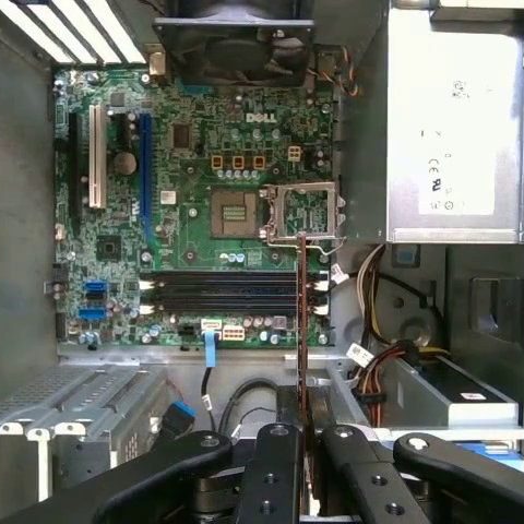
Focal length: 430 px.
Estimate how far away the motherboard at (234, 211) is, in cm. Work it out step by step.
True span: about 24.7 cm
Edge pixels: (56, 204), (339, 216)
Span in pixels = sqrt((339 - 56)^2 + (216 - 204)^2) = 283 px
Depth = focal length * true span / span in pixels = 430 * 24.7 / 283 = 37.5 cm
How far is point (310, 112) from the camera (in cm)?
37.6
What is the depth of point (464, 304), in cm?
36.3
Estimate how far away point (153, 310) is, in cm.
37.0
